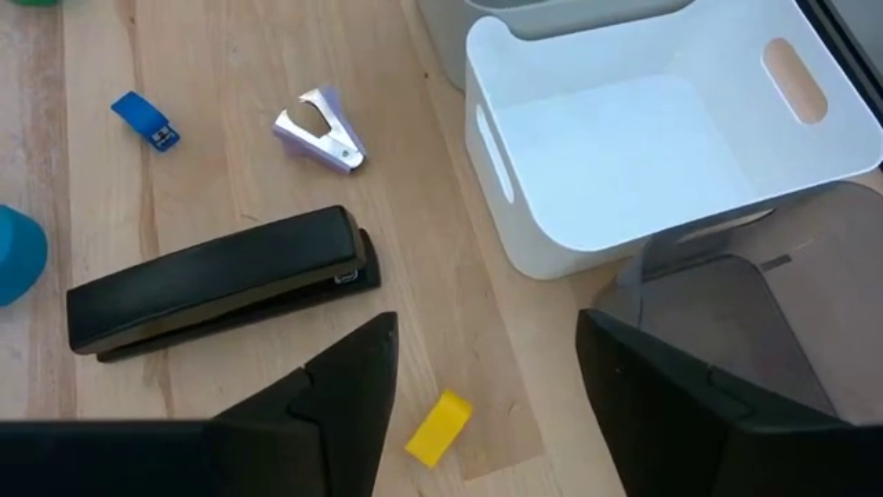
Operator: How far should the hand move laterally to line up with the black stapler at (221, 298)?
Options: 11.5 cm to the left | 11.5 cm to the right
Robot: 11.5 cm to the left
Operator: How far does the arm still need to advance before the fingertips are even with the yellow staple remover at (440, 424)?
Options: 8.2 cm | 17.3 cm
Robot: 8.2 cm
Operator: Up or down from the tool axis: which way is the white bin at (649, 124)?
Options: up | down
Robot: up
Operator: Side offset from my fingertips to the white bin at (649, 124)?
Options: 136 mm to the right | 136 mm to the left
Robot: 136 mm to the right
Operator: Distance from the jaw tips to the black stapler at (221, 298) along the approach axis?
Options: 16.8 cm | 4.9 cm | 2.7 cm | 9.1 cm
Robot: 9.1 cm
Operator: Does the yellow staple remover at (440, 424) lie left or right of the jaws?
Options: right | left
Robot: left
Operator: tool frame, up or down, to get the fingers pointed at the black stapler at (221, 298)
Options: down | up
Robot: down
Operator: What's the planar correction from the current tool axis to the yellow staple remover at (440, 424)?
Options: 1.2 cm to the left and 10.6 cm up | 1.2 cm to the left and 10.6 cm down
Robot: 1.2 cm to the left and 10.6 cm down
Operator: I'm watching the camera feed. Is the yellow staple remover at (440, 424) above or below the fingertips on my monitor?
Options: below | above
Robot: below
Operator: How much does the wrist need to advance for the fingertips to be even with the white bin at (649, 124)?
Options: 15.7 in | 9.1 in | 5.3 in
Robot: 9.1 in
